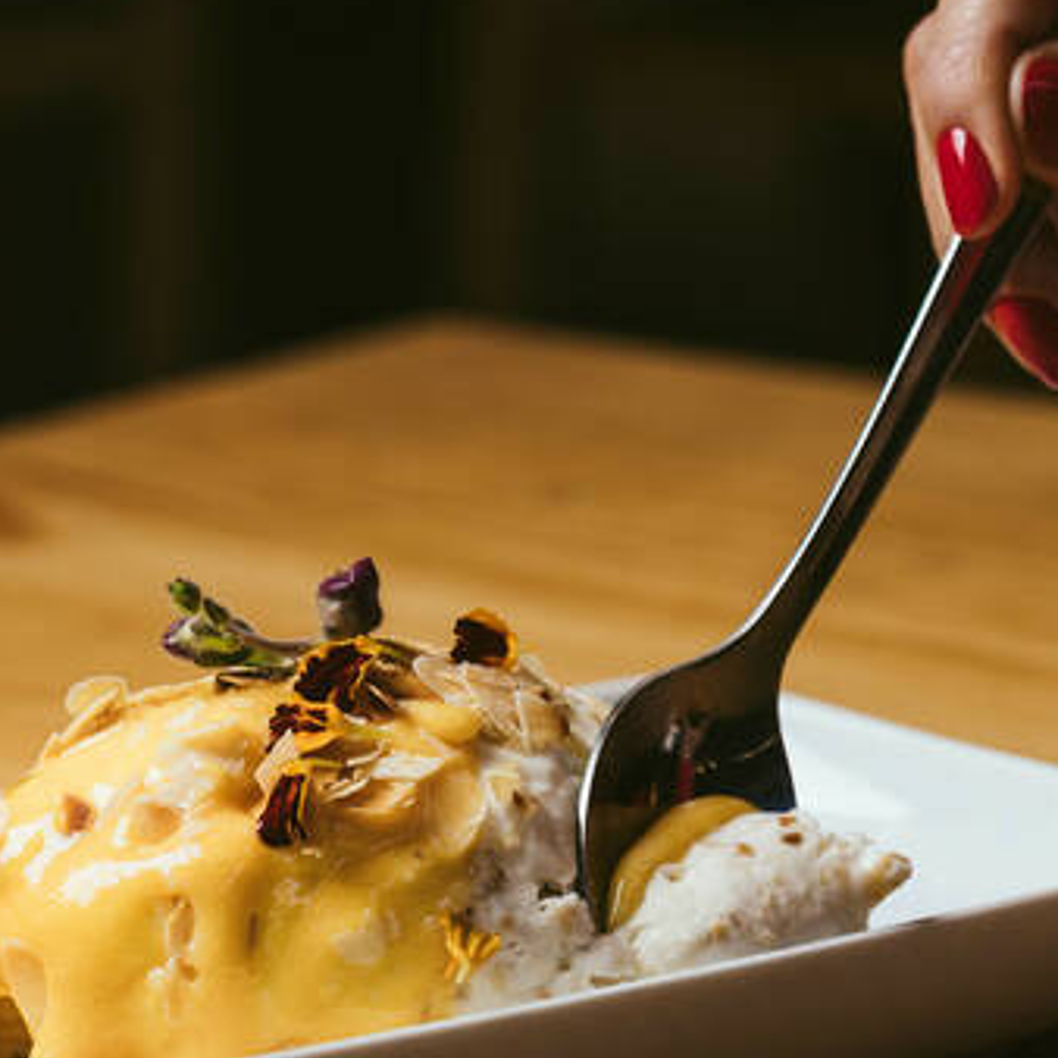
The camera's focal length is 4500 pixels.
If you stretched a string from the green garnish sprig at (223, 636) straight to the dessert at (302, 862), how long would it be?
4.5 centimetres
Can you tell how far the green garnish sprig at (223, 636) is from the camera?
64.3 centimetres
the depth at the dessert at (302, 862)?
61.2 centimetres
From the viewpoint of this shot, is the yellow sauce at (173, 899) under 100 centimetres away?
Yes
Let me know the depth of the surface at (164, 990).
60.2 centimetres
Tell me if the surface at (755, 859) is beyond 27 centimetres from the camera.
Yes
What depth does the camera see the surface at (1015, 154) at?
71.6 centimetres
Give an estimate of the distance between the surface at (164, 990) and the yellow sauce at (173, 899).
1.3 centimetres
